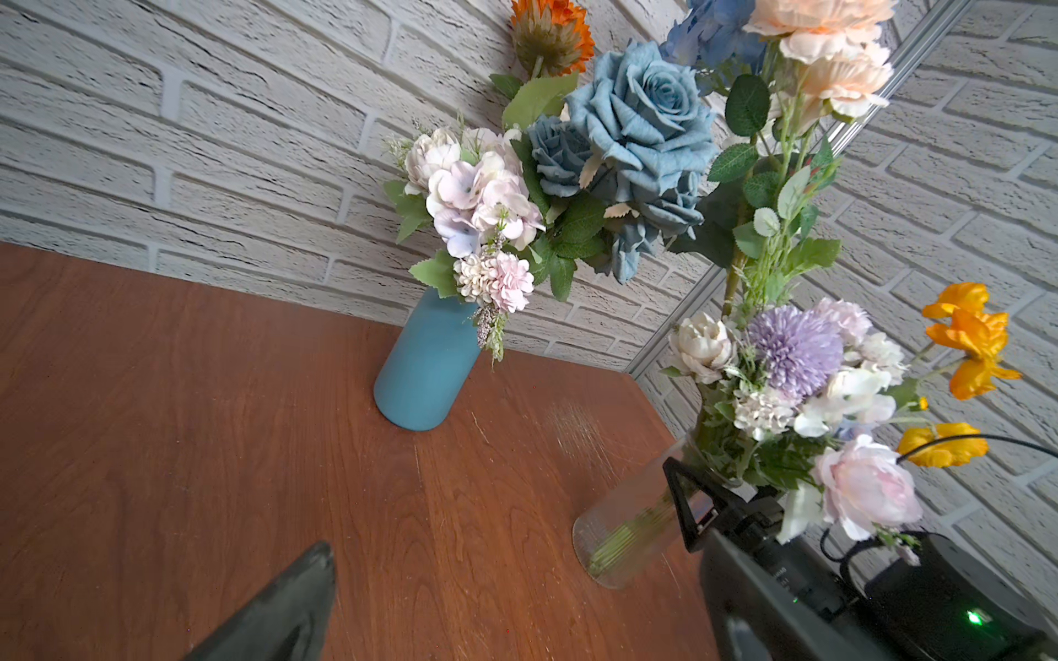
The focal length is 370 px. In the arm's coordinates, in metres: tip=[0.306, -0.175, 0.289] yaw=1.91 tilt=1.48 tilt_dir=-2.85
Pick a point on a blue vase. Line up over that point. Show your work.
Blue vase: pixel (426, 367)
Going straight down, the gripper lands: below the image
Gap right in the image ≈ -0.016 m
Gap up in the image ≈ 0.282 m
Image right, in the arm's axes = (cos(yaw), sin(yaw)) = (cos(1.91), sin(1.91)) = (-0.333, 0.943)
Image up, in the arm's axes = (-sin(yaw), cos(yaw)) = (-0.943, -0.333)
Move = gap right × image right + gap up × image up = -0.016 × (-0.333, 0.943) + 0.282 × (-0.943, -0.333) = (-0.261, -0.109) m
New position = tip + move = (0.306, -0.175) + (-0.261, -0.109) = (0.045, -0.284) m
Distance to move = √((-0.261)² + (-0.109)²) = 0.283 m
Lined up before moving (within 0.02 m)? 0.283 ≥ 0.02, so no
